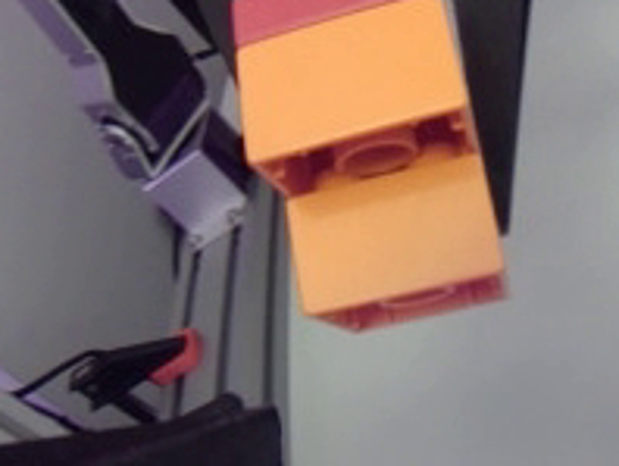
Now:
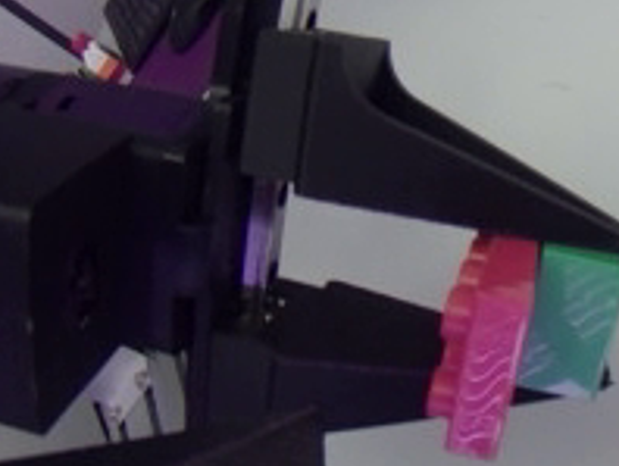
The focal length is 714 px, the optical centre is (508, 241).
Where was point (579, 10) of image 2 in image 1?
out of view
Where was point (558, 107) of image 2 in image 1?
out of view
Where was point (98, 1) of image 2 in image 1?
out of view
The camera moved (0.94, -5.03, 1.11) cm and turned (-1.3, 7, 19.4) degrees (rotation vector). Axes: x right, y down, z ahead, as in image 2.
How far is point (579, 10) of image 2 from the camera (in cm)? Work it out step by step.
Same point in image 1: out of view, so can't triangulate
Estimated depth ≈ 42.1 cm
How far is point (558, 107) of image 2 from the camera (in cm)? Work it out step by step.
Same point in image 1: out of view, so can't triangulate
Estimated depth ≈ 39.6 cm
